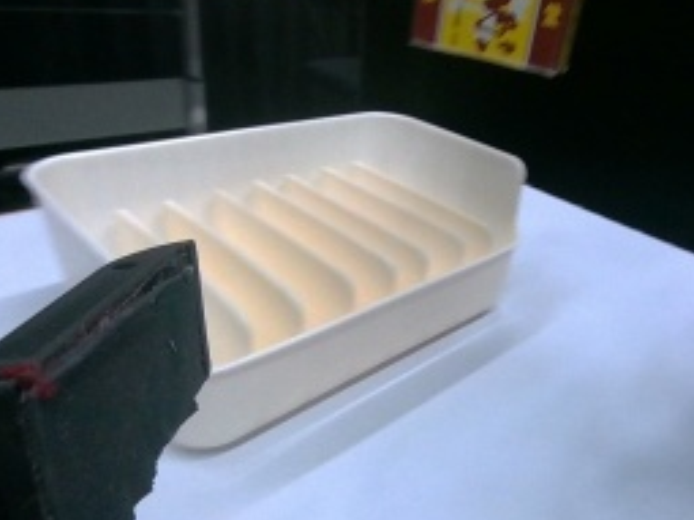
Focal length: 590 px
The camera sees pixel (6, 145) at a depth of 167.4 cm.
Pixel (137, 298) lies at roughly 7.6 cm from the camera.
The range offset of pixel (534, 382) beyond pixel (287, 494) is 6.3 cm.
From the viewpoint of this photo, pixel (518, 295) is 38.6 cm away.
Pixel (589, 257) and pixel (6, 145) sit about 165.9 cm from each other.
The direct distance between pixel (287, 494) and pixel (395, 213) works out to 16.6 cm.
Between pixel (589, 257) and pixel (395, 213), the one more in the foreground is pixel (395, 213).
